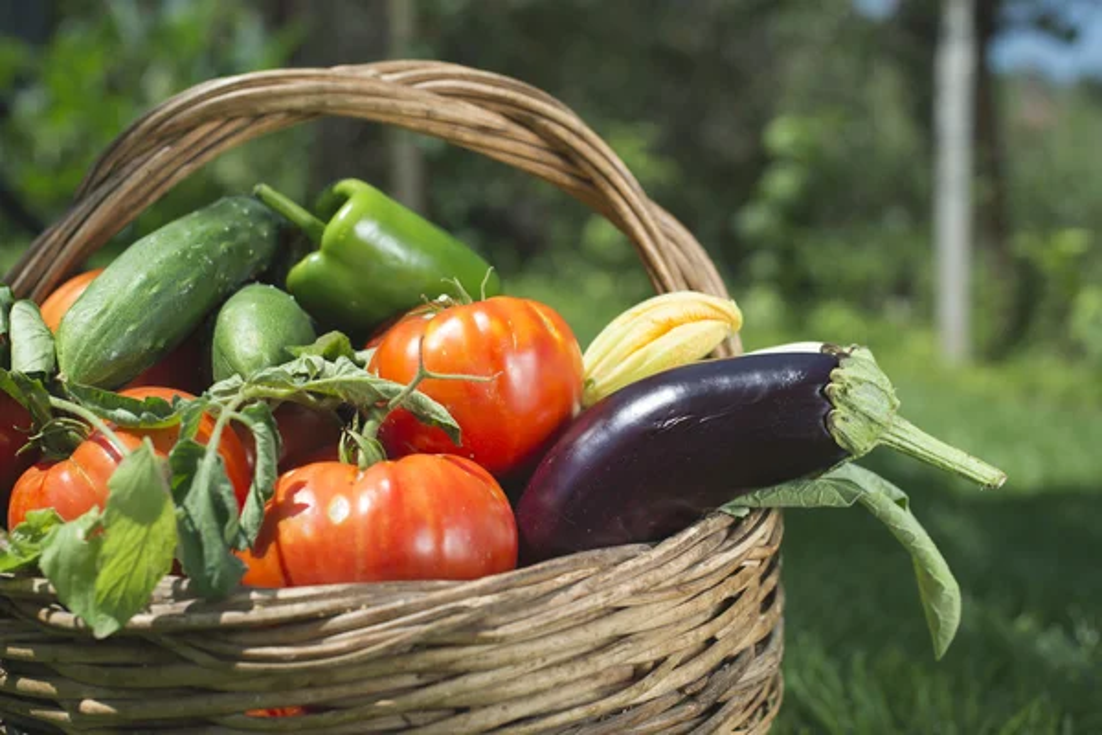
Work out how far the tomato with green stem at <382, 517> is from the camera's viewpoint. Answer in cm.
~68 cm.
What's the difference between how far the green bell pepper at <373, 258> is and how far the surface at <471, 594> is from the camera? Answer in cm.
~18 cm.
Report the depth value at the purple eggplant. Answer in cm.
~72 cm.
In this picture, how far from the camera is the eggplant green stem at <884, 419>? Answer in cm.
~72 cm.
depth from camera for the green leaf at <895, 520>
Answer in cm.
~77 cm.
